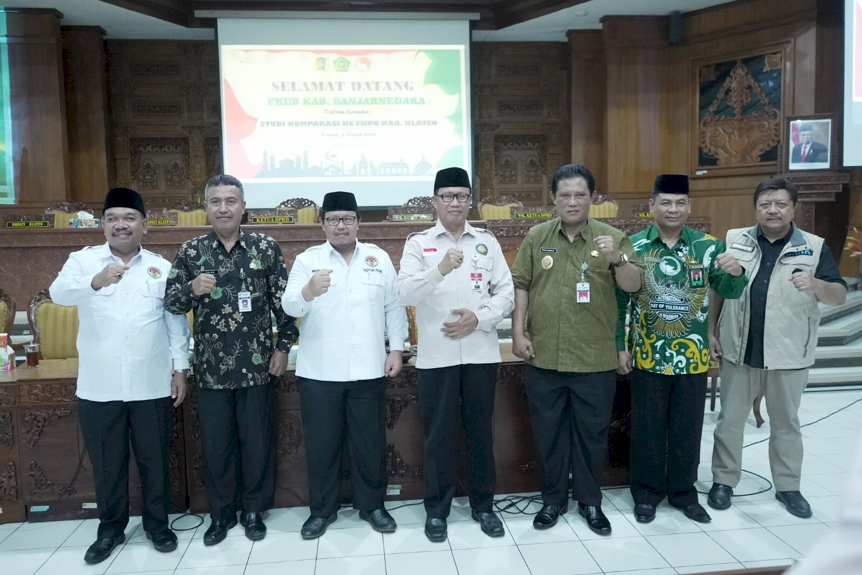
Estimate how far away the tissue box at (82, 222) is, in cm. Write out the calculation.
Edge pixels: (69, 223), (100, 223)
Real size: about 29.5 cm
Size in the image = 100 - 69 = 31 px
Focal length: about 580 px
Depth = focal length * real size / size in the image = 580 * 29.5 / 31 = 551.9 cm
